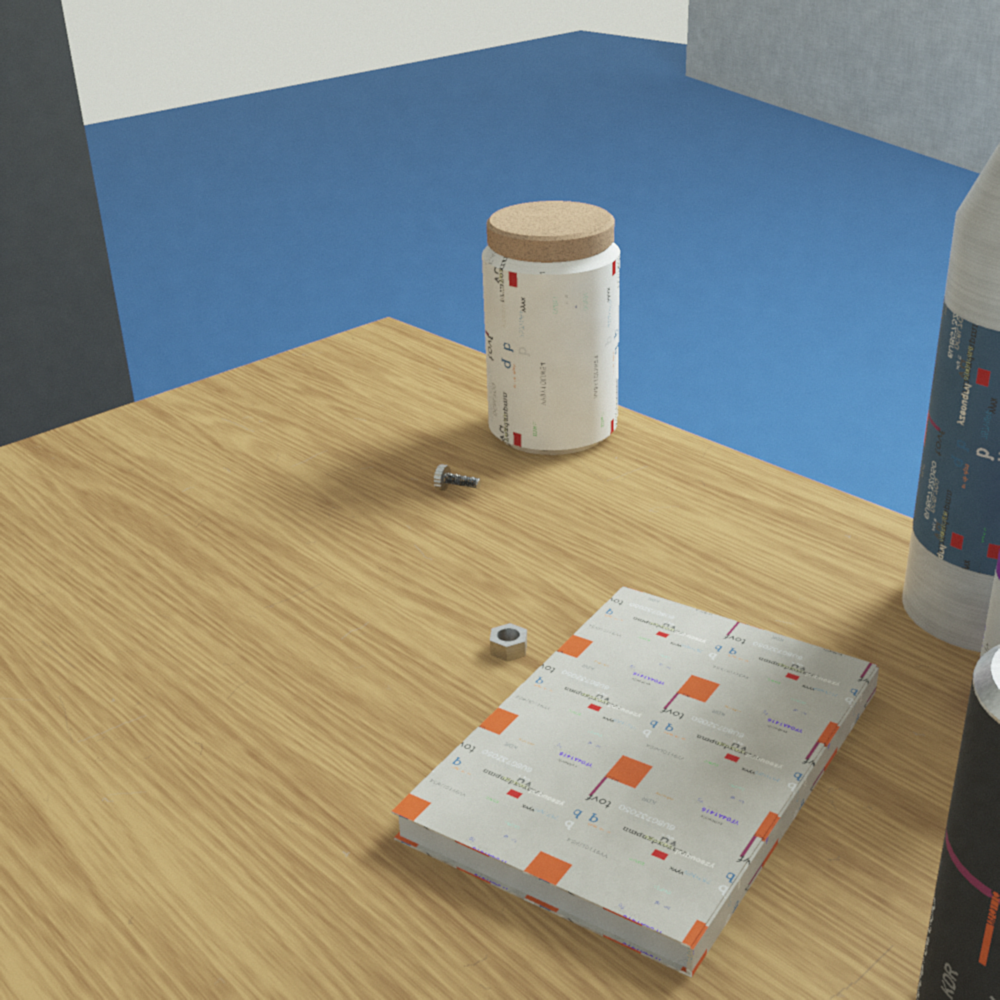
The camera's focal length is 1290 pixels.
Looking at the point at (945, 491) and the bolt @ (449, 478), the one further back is the bolt @ (449, 478).
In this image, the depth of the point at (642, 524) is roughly 0.687 metres.
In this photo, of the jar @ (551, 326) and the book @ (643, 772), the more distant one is the jar.
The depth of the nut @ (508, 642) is 0.581 metres.
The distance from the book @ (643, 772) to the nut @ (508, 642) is 0.109 metres.
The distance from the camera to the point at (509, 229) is 0.711 metres.
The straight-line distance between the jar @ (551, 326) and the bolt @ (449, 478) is 0.102 metres.
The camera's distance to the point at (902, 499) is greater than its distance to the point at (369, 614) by 1.526 metres.
